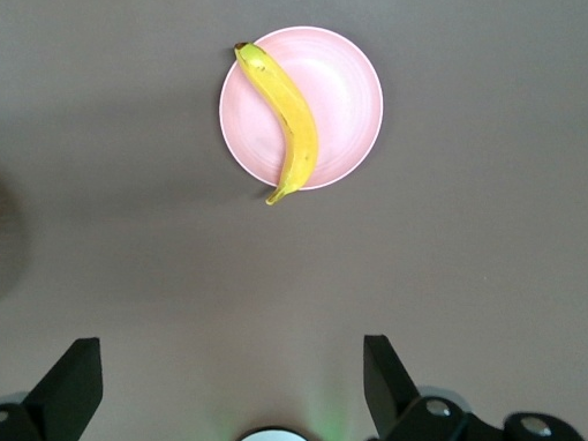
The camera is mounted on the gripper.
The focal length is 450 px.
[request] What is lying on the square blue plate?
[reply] The plate in view is round and pink, not square and blue, and a piece of yellow fruit is lying on it.
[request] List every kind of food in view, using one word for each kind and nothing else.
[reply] Banana
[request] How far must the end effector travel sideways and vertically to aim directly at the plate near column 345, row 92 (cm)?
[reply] Roughly 11.6 cm to the right and 12.3 cm up.
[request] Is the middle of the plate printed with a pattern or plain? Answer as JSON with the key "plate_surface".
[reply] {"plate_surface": "plain"}
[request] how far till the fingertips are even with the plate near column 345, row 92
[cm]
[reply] 40.0 cm forward.
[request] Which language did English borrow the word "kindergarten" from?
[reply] English borrowed the word "kindergarten" from German.
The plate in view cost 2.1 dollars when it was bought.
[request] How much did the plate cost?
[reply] The plate cost 2.1 dollars.
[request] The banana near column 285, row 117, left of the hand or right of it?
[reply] Right, judging by the image.
